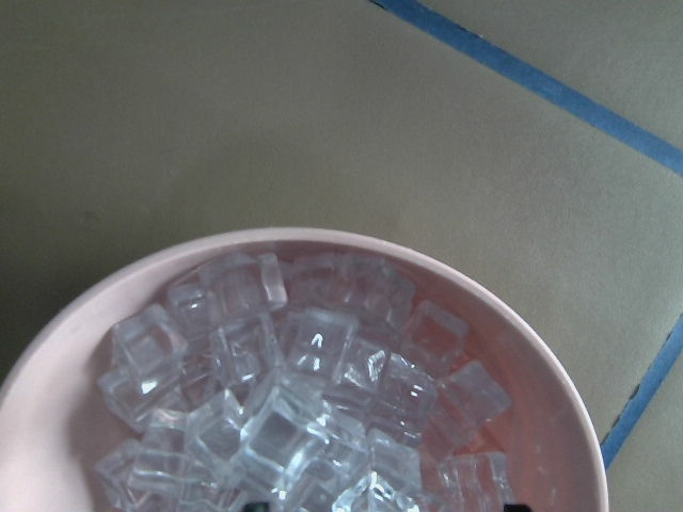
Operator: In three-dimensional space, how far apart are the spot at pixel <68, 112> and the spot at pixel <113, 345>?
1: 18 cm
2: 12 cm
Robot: 2
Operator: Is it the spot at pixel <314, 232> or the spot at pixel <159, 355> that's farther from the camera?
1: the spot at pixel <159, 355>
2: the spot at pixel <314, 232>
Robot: 1
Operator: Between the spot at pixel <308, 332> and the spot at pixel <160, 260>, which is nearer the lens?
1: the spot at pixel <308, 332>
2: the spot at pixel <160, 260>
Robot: 2
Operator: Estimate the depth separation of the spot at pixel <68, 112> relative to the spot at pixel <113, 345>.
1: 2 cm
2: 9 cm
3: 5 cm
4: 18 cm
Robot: 3
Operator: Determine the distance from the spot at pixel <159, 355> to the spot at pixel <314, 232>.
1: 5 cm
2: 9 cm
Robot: 2
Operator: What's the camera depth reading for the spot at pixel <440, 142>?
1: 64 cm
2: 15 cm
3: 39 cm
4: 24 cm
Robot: 4
